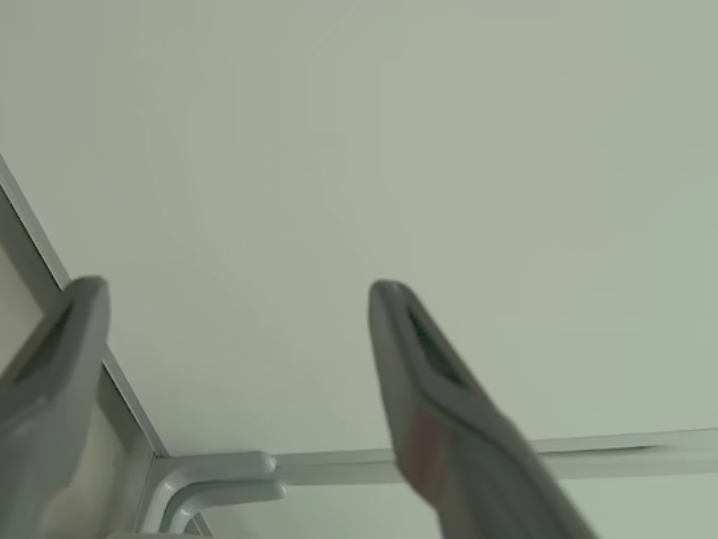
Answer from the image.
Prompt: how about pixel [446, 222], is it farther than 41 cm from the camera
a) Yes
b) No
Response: a

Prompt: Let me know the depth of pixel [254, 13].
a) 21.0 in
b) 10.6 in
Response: a

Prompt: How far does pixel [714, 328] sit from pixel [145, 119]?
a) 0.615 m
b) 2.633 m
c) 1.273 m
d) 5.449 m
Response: a

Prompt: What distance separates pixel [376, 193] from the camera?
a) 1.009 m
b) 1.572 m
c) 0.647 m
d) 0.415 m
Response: c

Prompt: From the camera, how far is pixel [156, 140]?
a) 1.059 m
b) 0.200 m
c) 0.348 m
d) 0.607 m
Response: d

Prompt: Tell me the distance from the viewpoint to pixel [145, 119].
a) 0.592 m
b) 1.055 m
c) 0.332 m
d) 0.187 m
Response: a

